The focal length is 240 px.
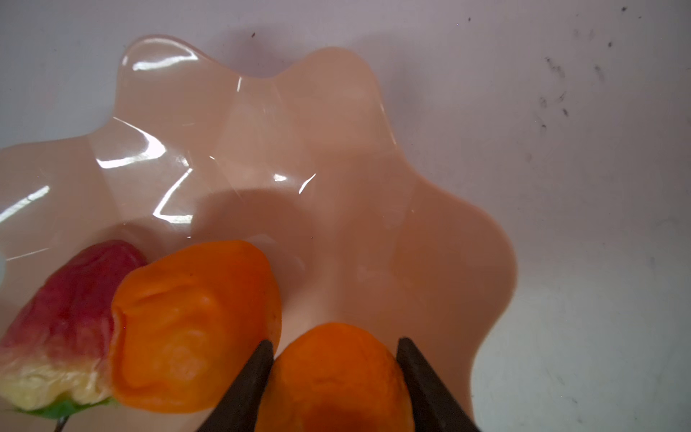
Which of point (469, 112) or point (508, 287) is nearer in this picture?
point (508, 287)

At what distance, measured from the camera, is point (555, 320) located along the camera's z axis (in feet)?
0.472

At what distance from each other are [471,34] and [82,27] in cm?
31.9

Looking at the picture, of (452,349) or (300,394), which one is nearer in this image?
(300,394)

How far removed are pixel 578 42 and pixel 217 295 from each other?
265mm

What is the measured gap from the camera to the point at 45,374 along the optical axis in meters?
0.099

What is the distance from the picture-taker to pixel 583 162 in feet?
0.505

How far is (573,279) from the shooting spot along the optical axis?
0.478 feet

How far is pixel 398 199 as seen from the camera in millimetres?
116

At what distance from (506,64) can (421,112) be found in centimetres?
6.6

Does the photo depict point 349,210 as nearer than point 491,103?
Yes

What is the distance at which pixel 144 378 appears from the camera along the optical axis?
0.311 ft

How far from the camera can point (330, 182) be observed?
14.0cm

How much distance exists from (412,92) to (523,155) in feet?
0.271

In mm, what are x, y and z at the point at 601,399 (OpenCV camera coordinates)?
(152, 98, 137)

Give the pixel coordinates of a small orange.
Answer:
(329,378)

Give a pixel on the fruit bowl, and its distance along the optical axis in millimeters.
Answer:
[449, 243], 101 millimeters

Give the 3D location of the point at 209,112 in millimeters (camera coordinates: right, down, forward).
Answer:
(-67, -53, 133)

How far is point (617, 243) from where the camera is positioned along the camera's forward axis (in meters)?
0.146
